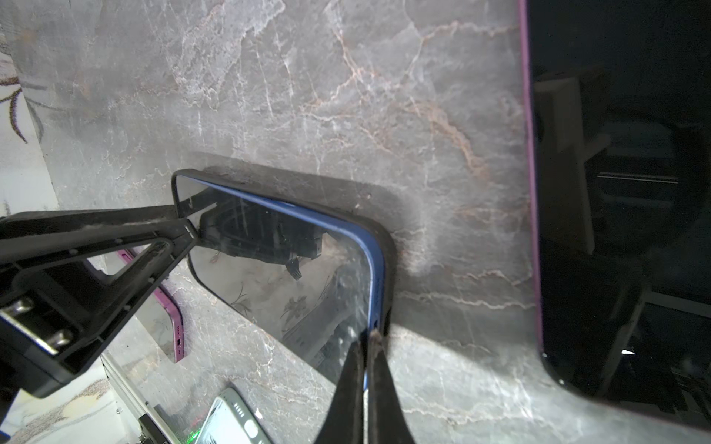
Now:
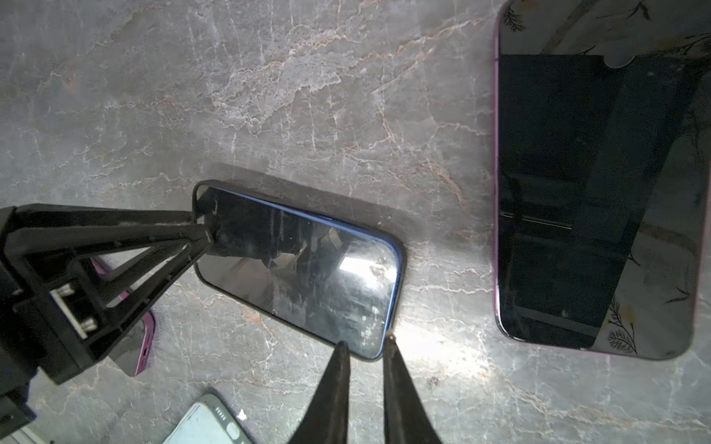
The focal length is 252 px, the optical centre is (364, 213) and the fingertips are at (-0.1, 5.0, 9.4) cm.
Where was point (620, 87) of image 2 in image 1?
out of view
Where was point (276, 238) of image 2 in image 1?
[244, 234]
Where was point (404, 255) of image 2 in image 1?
[393, 249]
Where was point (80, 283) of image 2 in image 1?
[39, 296]
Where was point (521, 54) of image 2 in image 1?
out of view
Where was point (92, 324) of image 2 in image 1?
[62, 339]
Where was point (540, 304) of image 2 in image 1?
[637, 340]
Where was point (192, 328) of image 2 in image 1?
[207, 323]
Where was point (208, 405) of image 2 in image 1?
[227, 400]
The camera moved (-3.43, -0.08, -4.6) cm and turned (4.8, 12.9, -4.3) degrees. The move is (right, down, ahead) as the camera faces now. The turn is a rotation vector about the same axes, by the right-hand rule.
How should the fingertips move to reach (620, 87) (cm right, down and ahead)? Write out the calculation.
Same point in image 1: out of view, so can't triangulate
Depth ≈ 9.7 cm
Right of the camera ≈ 9.9 cm
Down from the camera ≈ -4.5 cm
Offset = (right, down, depth) − fingertips = (9.9, -4.5, 9.7) − (-0.1, 5.0, 9.4) = (10.0, -9.5, 0.3) cm
Between the fingers? no
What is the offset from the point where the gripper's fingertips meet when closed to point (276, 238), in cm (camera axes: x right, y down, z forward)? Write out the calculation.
Same point in image 1: (244, 234)
Lens distortion: small
With the camera's turn undone = (244, 234) rotated by (-4.8, -12.9, 4.3) degrees = (160, 247)
Disparity in x = 160 − 276 = -116 px
Pixels from centre = 160 − 364 = -204 px
Depth = (focal length × move right − pixels from centre × move ahead) / disparity = (252 × (-3.43) − (-204) × (-4.6)) / (-116) = (-864.36 − 938.4) / (-116) = -1802.76 / (-116) = 15.5 cm
Right of the camera = (x − centre x) × depth / focal length = (276 − 364) × 15.5 / 252 = -5.4 cm
Down from the camera = (y − centre y) × depth / focal length = (238 − 213) × 15.5 / 252 = 1.5 cm
Offset = (right, down, depth) − fingertips = (-5.4, 1.5, 15.5) − (-0.1, 5.0, 9.4) = (-5.3, -3.5, 6.1) cm
Between the fingers? no
